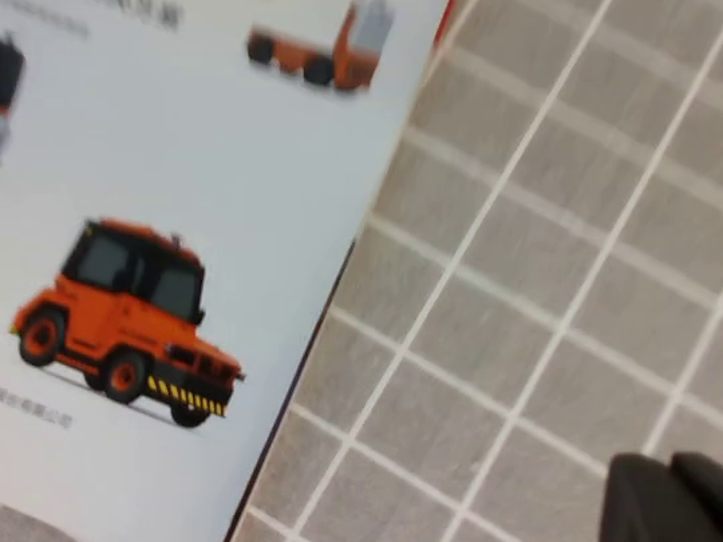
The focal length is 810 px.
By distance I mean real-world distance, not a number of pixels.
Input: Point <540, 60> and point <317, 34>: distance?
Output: 0.092 metres
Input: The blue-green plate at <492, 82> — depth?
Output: There isn't a blue-green plate in this view.
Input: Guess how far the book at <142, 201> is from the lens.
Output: 0.317 metres
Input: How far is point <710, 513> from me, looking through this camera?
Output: 0.097 metres
